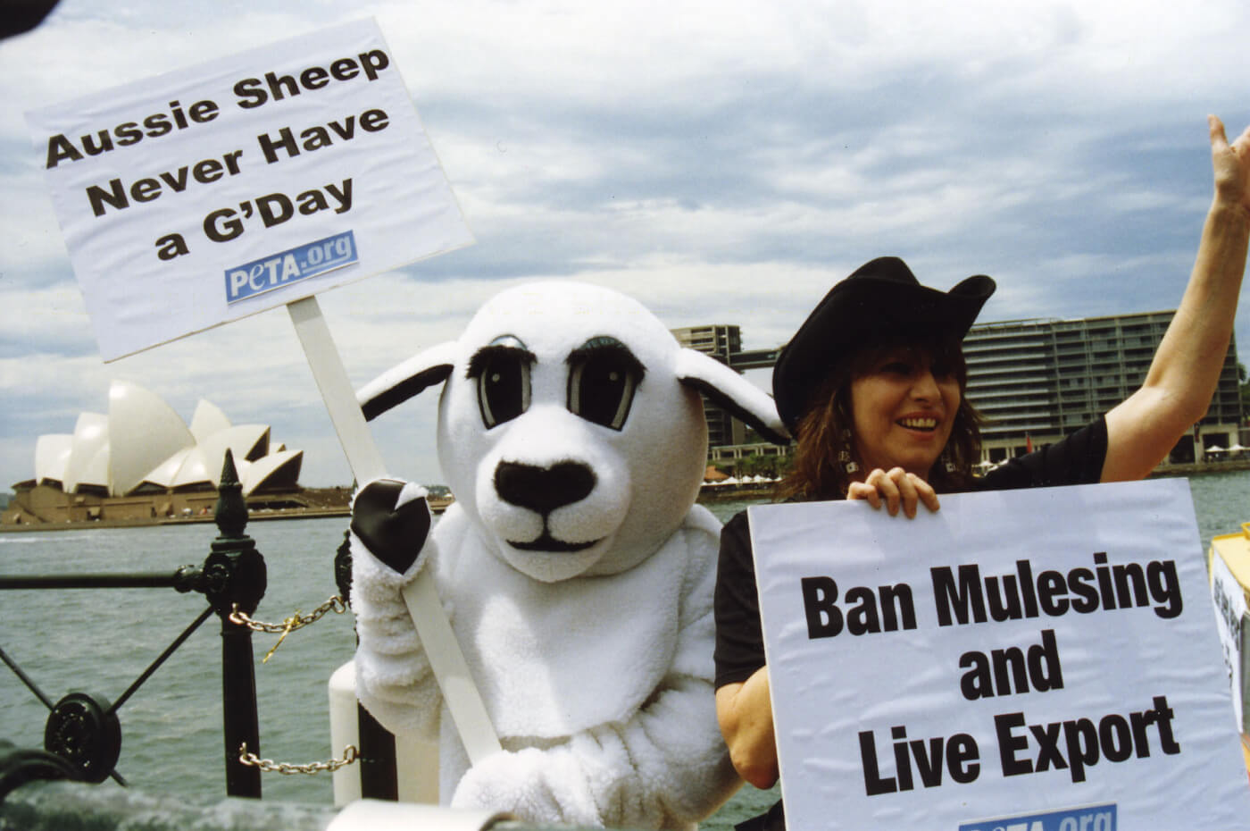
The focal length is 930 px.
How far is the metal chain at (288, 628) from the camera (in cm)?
283.0
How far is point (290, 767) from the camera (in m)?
2.621
